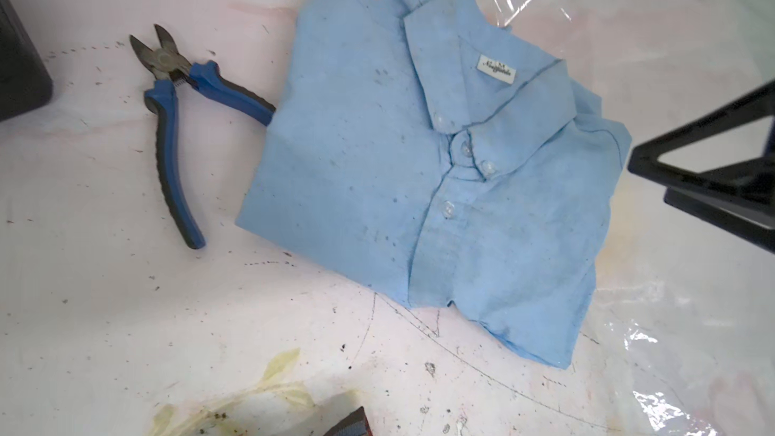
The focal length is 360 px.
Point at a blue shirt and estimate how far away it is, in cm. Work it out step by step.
Position in the image: (434, 179)
Endpoints: (280, 101), (609, 210)
Apparent size = sqrt((609 - 280)^2 + (210 - 101)^2) = 347 px
Physical size: about 25.3 cm
Distance = focal length * physical size / apparent size = 360 * 25.3 / 347 = 26.2 cm
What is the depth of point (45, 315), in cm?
21.6
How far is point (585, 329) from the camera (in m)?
0.30
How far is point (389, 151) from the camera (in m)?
0.26
